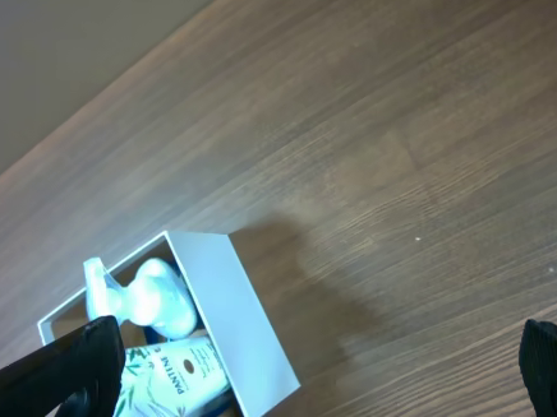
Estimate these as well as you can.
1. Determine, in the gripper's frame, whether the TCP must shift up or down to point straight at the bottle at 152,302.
down
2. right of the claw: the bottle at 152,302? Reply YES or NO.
NO.
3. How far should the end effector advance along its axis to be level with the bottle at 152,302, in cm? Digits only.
20.6
